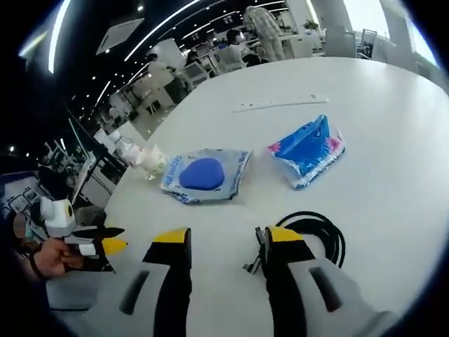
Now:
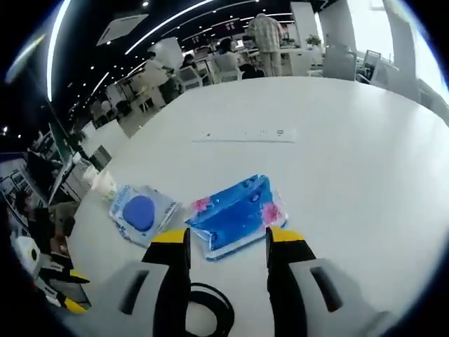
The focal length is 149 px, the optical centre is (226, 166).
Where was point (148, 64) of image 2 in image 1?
[151, 66]
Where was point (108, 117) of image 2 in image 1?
[116, 124]
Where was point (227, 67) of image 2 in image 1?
[231, 59]
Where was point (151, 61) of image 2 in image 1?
[154, 62]
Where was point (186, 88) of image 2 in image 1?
[193, 84]
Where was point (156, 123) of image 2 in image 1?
[184, 109]
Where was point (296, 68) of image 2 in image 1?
[298, 53]
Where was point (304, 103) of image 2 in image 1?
[322, 76]
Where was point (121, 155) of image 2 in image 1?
[153, 141]
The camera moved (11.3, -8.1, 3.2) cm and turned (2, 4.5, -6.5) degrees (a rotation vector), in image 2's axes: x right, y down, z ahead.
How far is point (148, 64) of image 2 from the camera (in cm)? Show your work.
In image 1: (151, 66)
Lens distortion: too large to triangulate
Depth by eye ≈ 242.6 cm
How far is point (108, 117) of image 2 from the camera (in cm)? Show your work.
In image 1: (116, 124)
Lens distortion: too large to triangulate
Depth by eye ≈ 381.5 cm
